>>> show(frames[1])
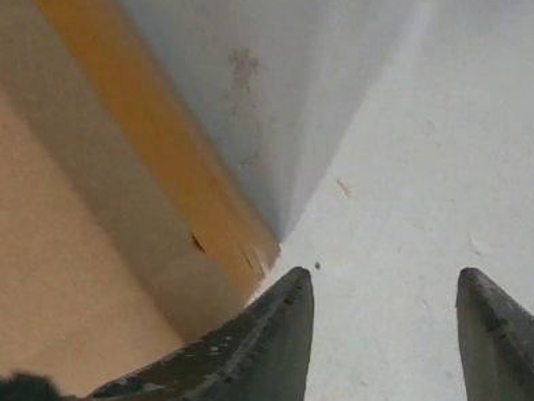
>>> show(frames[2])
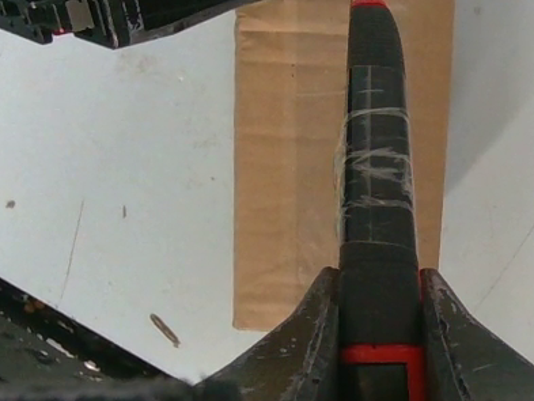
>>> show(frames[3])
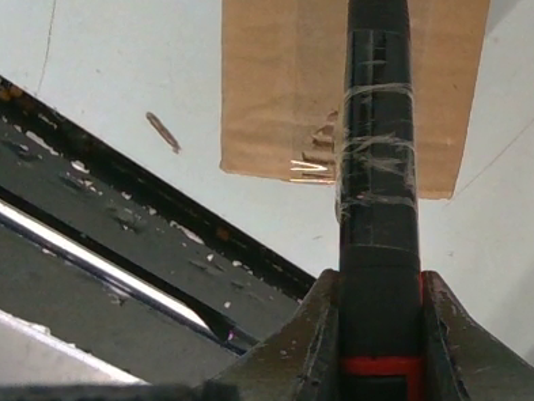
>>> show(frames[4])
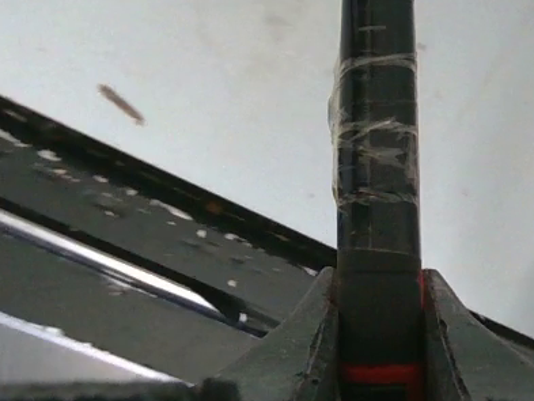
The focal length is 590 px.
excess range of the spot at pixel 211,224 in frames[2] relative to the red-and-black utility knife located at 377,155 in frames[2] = 265 mm
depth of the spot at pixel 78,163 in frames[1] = 135 mm
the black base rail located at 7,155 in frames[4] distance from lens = 367 mm
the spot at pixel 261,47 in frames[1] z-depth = 214 mm
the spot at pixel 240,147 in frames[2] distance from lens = 264 mm
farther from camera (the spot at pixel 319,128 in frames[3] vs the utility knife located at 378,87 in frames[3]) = the spot at pixel 319,128 in frames[3]
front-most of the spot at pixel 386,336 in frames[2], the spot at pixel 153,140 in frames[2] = the spot at pixel 386,336 in frames[2]
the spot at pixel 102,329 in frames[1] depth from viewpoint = 131 mm
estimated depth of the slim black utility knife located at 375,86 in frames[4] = 125 mm
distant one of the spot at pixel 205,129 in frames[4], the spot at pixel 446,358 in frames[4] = the spot at pixel 205,129 in frames[4]
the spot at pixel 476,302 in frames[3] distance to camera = 409 mm
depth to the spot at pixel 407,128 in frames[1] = 208 mm
